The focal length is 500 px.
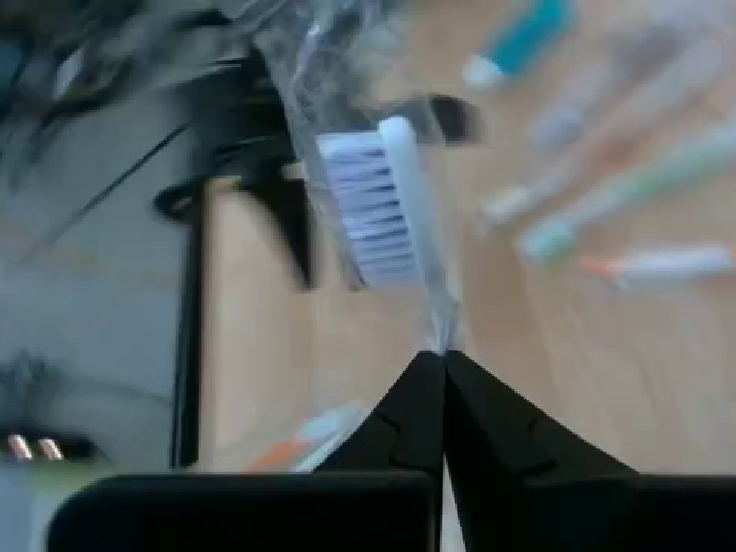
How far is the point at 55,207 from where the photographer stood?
3584 millimetres

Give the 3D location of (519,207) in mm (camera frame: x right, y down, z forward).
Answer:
(106, -48, 344)

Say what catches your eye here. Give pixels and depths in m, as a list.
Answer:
- wrapped toothbrush [385, 197]: 0.130 m

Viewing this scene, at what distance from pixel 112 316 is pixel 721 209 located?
8.938 ft

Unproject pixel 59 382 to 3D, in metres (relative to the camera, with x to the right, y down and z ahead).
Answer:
(-1.617, 0.560, 2.660)

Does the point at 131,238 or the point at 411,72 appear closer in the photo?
the point at 411,72

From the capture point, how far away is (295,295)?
461 millimetres

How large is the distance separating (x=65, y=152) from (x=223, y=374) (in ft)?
13.461

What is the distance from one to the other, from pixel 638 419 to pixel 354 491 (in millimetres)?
269

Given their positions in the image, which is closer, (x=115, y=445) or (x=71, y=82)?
(x=115, y=445)

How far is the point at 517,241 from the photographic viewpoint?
33.6 centimetres

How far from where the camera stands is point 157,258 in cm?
246.8

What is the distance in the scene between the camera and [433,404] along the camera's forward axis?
78 mm

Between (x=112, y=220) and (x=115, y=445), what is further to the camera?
(x=112, y=220)

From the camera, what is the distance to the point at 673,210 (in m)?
0.278

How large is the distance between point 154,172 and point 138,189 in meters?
0.140

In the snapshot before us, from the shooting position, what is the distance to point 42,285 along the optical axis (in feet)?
10.675

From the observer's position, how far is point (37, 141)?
13.922 feet
